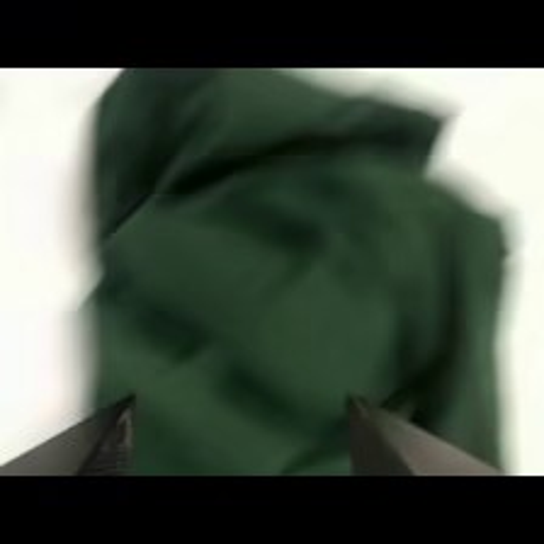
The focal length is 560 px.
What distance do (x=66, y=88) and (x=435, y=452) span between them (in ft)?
0.884

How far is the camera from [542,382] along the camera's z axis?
1.186ft

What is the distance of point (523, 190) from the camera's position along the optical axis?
1.193ft

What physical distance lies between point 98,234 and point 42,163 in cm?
4.8

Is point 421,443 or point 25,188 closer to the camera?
point 421,443

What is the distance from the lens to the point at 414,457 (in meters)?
0.144

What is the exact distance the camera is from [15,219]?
0.302 m

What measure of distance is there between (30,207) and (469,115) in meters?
0.276

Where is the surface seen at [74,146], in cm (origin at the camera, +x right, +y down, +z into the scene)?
(-9.0, -8.6, 30.9)

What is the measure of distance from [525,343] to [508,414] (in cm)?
4.7

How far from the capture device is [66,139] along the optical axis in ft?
1.011

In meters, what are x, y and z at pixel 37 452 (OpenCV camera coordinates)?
(-0.051, 0.039, 0.143)

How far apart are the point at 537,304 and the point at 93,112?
299mm

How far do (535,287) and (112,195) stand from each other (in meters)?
0.272

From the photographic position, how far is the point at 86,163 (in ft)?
1.016

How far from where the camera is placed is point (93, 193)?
310 millimetres

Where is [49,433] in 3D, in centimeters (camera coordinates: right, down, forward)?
(-10.3, 7.2, 30.7)

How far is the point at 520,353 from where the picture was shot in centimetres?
35.9

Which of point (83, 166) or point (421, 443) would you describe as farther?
point (83, 166)

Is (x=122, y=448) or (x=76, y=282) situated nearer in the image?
(x=122, y=448)

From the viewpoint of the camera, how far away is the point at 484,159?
1.177ft
